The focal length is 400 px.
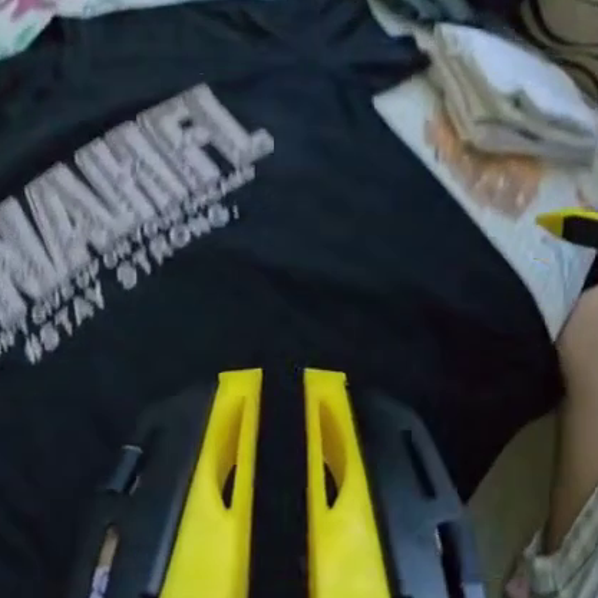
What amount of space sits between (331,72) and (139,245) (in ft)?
1.10

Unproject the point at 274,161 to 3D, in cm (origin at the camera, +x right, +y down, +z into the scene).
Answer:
(-2.4, -14.2, 40.6)

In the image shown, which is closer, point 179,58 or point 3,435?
point 3,435

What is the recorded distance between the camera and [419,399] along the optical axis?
0.34 metres

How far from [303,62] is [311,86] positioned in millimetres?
48

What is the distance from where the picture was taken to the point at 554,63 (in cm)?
74.2

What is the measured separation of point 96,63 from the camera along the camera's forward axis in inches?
16.16

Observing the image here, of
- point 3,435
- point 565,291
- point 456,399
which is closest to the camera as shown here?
point 3,435

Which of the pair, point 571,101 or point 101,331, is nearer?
point 101,331

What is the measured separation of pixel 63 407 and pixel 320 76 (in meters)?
0.46

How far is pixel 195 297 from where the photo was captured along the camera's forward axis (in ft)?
1.09

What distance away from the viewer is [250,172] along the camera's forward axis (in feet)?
1.29

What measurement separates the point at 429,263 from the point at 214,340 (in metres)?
0.23

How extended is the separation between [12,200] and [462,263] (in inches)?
18.17

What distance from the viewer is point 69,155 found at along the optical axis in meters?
0.36

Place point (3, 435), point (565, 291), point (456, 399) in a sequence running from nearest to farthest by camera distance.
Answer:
point (3, 435)
point (456, 399)
point (565, 291)

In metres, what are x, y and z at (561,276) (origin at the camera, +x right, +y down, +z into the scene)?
(0.339, -0.040, 0.463)

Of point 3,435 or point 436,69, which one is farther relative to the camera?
point 436,69

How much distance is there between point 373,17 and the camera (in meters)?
0.56

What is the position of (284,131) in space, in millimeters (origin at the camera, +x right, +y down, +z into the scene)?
(-14, -184, 425)

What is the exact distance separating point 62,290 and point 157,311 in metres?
0.09

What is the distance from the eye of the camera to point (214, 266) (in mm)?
348

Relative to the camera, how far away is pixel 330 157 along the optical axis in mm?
427
